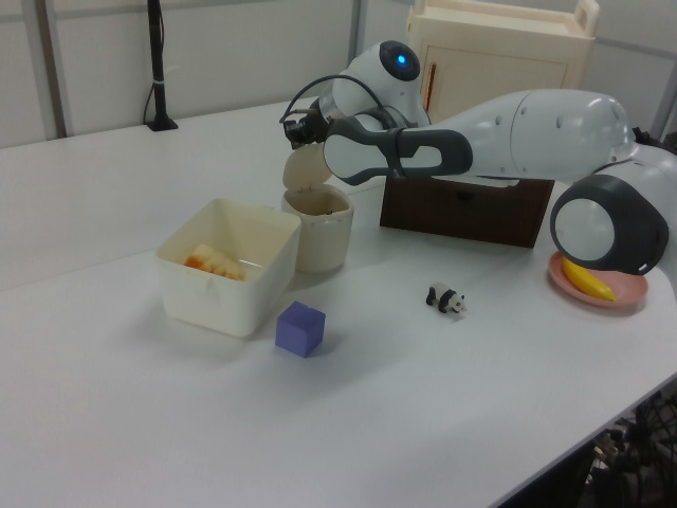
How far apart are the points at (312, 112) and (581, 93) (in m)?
0.49
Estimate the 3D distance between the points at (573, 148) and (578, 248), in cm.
12.0
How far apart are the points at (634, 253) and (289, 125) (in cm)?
66.0
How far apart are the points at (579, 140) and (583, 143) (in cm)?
0.6
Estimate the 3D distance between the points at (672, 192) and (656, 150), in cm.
8.3
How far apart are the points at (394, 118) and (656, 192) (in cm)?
40.2
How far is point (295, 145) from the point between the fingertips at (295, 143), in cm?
1.7
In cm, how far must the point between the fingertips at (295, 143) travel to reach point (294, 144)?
1.9
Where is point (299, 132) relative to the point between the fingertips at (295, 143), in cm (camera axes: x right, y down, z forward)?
1.1, -1.1, -5.0
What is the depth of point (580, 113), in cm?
71.4
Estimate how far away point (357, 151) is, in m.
0.91
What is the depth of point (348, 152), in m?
0.92
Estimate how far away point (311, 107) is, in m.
1.11
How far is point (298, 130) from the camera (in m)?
1.20
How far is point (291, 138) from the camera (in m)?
1.17
